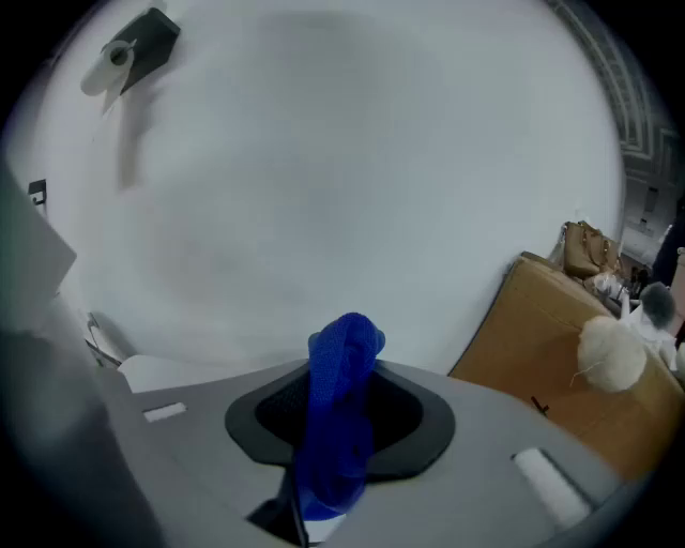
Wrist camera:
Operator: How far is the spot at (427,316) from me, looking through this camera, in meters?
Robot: Around 0.334 meters
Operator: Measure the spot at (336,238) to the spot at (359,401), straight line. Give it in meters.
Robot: Around 0.219 meters
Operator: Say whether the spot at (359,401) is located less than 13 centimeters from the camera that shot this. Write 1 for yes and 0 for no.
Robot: 1
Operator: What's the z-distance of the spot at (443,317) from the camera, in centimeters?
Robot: Around 34.1 centimeters
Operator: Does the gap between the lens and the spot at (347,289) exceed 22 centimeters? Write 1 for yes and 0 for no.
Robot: 1
